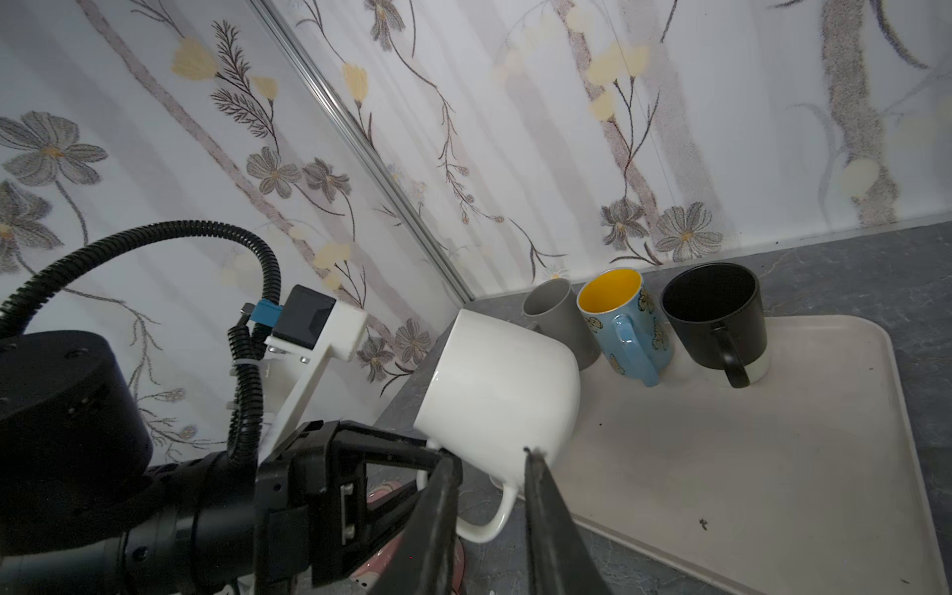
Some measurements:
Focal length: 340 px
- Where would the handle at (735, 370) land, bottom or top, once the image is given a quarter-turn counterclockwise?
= top
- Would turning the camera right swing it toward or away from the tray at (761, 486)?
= toward
